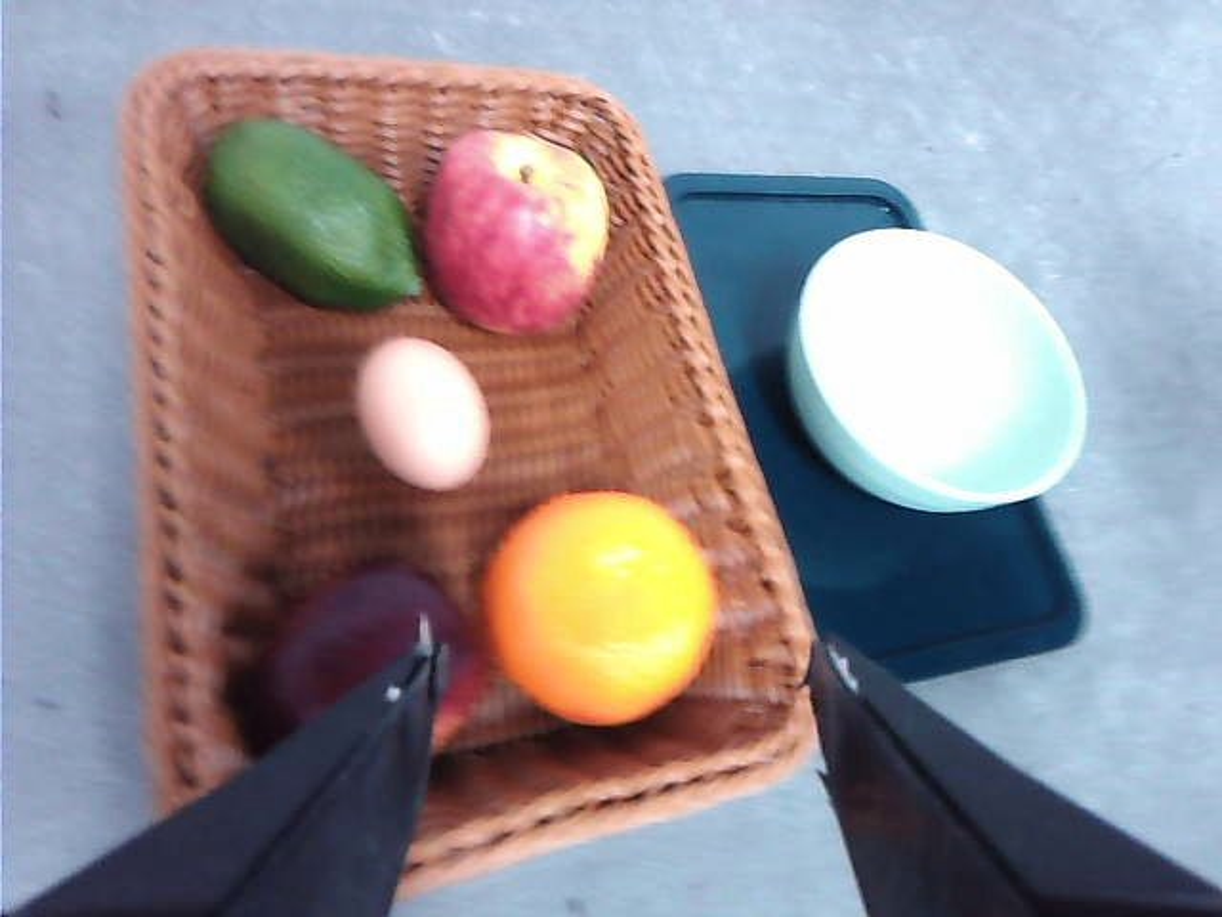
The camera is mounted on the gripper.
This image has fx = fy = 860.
To slide the egg at (422, 409) away from the centre of the photo, which side of it should you push on, left or right?
right
If rows were numbered upward starting from the bottom edge, which of the egg at (422, 409) or the green fruit at (302, 211) would be in a lower-numbered row?
the egg
If the image were displayed upside down on a monitor, which of the egg at (422, 409) or the green fruit at (302, 211) would a viewer see further up the screen?
the egg
If a robot mixed up left and right and fetched what it thought was the right one of the green fruit at (302, 211) and the orange at (600, 593) in this image, which would it bring, the green fruit at (302, 211) or the orange at (600, 593)?
the green fruit
